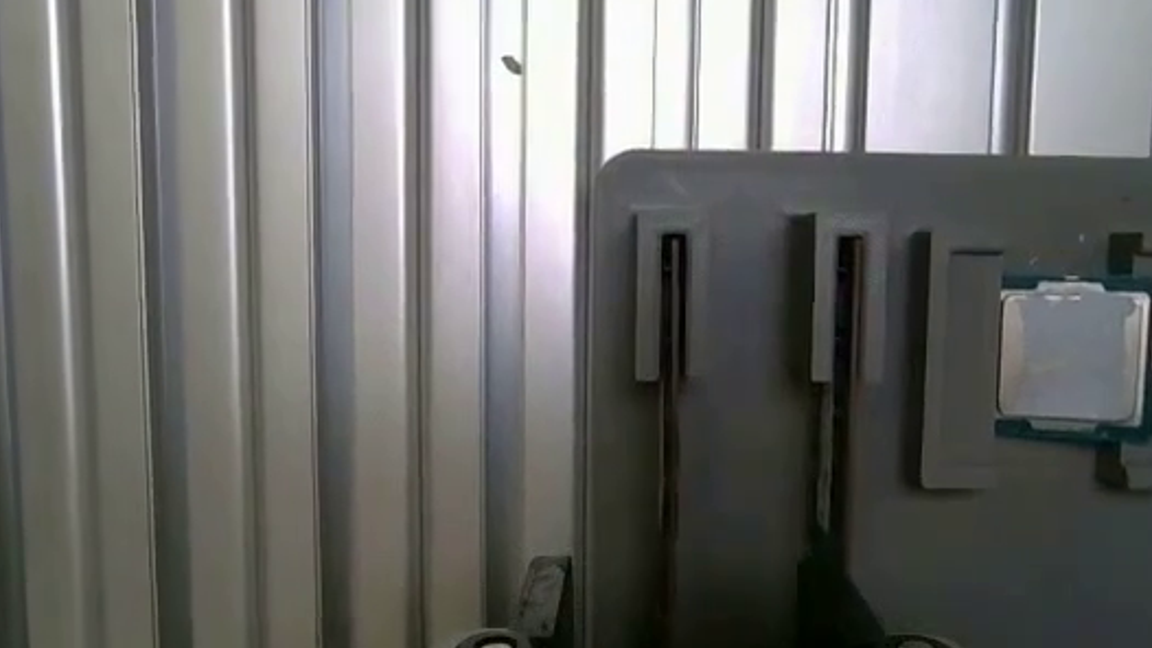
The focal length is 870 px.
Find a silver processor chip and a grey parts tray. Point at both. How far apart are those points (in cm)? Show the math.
Silver processor chip: at (1076, 336), depth: about 19.2 cm
Grey parts tray: at (1019, 550), depth: about 20.5 cm
Gap across the image: about 5.1 cm
Depth gap = 20.5 - 19.2 = 1.3 cm
Straight-line distance = sqrt(gap across the image^2 + depth gap^2) = sqrt(5.1^2 + 1.3^2) = 5.3 cm
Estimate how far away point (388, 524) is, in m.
0.21
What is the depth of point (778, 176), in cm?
19.5
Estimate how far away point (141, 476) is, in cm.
20.6
